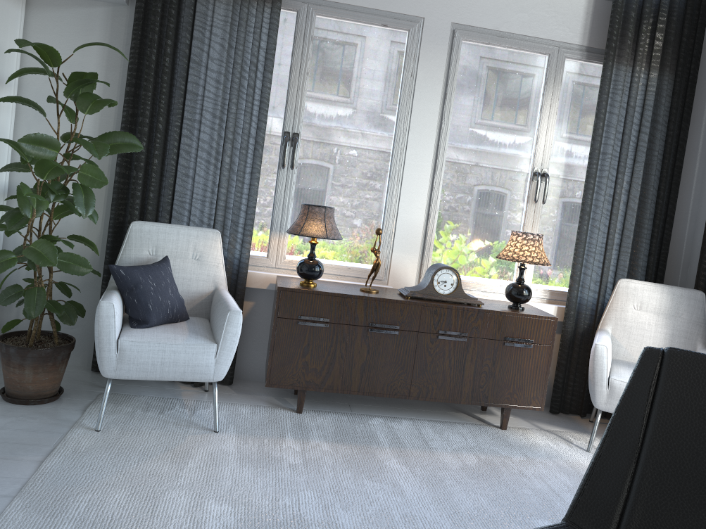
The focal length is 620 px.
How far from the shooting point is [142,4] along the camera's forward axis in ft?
9.95

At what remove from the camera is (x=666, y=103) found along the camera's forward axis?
3461 mm

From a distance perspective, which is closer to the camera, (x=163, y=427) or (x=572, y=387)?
(x=163, y=427)

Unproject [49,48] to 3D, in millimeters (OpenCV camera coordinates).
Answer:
(-1205, -859, 2440)

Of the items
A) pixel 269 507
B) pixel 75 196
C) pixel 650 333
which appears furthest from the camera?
pixel 650 333

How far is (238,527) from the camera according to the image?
6.43 ft

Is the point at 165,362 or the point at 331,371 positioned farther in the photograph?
the point at 331,371

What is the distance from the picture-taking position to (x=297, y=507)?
213 centimetres

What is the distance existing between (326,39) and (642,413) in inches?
101

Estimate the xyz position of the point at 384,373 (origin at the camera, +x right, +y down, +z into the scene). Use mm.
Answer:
(153, 524, 3035)

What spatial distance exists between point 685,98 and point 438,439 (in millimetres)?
2367

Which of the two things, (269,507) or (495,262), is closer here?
(269,507)

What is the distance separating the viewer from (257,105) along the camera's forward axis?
3183 millimetres

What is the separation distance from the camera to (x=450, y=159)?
3475 millimetres

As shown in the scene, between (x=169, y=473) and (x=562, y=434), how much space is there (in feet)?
6.56

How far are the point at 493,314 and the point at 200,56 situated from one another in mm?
1946

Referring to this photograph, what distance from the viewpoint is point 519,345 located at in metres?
3.10

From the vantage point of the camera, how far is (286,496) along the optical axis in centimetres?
220

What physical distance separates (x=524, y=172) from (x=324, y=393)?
1670 millimetres

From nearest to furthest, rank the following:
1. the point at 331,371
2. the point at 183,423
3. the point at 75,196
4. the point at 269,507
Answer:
the point at 269,507 → the point at 75,196 → the point at 183,423 → the point at 331,371

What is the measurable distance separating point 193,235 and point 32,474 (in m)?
1.28

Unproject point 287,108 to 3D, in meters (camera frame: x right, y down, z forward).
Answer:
(-0.35, -0.83, 3.29)

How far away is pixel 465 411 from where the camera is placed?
341 cm
